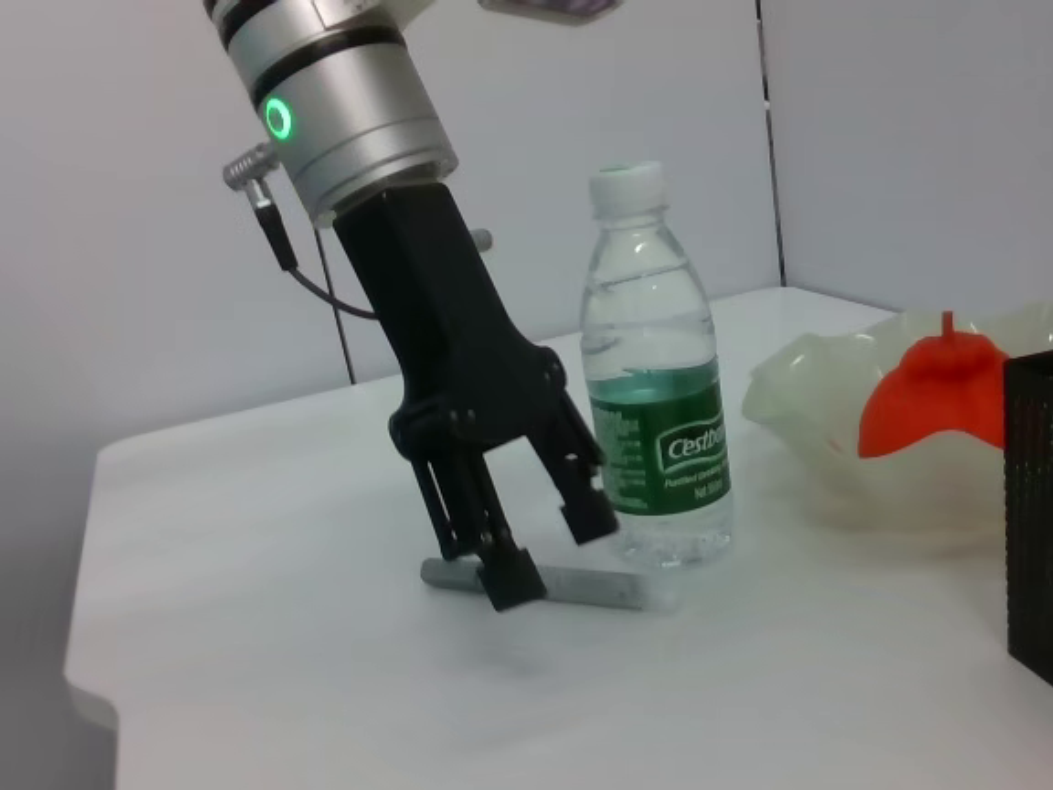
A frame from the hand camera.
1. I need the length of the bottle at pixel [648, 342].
I'd say 0.177 m.
